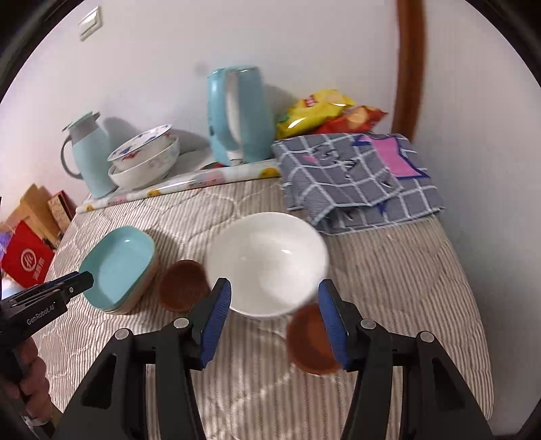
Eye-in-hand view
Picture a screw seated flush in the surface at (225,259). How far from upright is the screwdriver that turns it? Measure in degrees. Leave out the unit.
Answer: 57
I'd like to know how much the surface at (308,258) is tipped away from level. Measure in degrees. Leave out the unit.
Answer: 52
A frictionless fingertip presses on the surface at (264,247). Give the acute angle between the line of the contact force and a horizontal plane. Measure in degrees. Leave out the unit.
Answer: 53
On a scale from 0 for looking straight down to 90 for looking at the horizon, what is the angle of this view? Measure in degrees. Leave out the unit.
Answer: 43
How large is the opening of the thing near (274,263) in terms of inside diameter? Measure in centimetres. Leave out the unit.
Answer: 11.0
